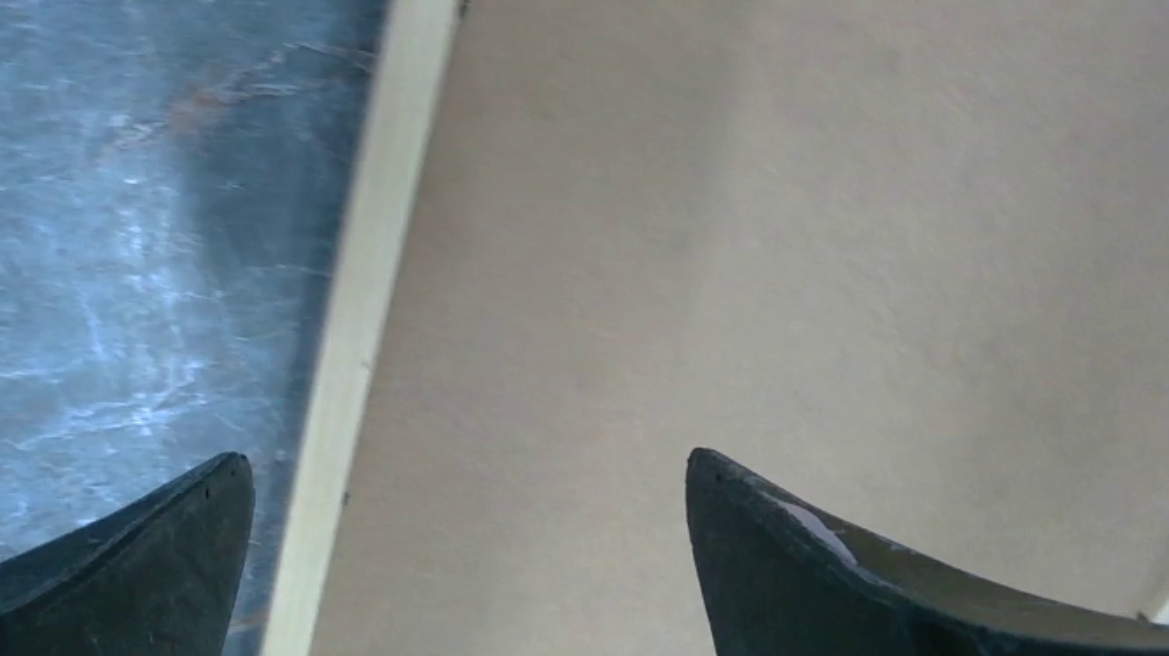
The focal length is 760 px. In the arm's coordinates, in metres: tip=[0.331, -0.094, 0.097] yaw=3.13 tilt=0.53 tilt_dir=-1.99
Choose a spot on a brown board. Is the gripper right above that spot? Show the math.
Brown board: at (811, 193)
Spot straight below the gripper: (407, 336)
Error right in the image ≈ 0.126 m
Error up in the image ≈ 0.035 m
Image right, in the arm's axes = (cos(yaw), sin(yaw)) = (cos(3.13), sin(3.13)) = (-1.000, 0.012)
Image up, in the arm's axes = (-sin(yaw), cos(yaw)) = (-0.012, -1.000)
Move = error right × image right + error up × image up = 0.126 × (-1.000, 0.012) + 0.035 × (-0.012, -1.000) = (-0.126, -0.033) m
Goal = tip + move = (0.331, -0.094) + (-0.126, -0.033) = (0.205, -0.127) m
Distance to move = √((-0.126)² + (-0.033)²) = 0.130 m
Lined up (within 0.02 m)? 0.130 ≥ 0.02, so no
